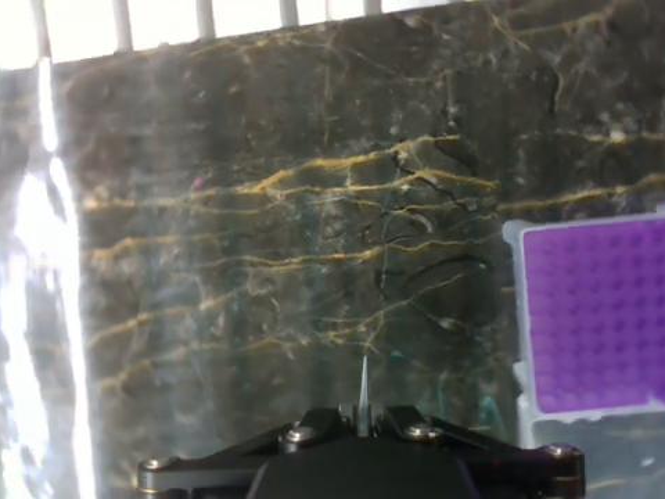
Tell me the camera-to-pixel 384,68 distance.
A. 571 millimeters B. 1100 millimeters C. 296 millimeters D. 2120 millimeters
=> C
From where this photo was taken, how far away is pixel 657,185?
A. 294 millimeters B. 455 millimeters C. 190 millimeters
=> A
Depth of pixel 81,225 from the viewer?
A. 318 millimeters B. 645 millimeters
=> A
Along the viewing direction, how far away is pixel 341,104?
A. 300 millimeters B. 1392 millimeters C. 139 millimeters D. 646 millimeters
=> A
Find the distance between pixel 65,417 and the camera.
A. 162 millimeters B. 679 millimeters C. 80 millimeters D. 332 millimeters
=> D
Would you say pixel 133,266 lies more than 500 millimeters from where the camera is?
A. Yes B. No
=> B
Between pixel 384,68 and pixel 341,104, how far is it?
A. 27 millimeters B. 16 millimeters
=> A
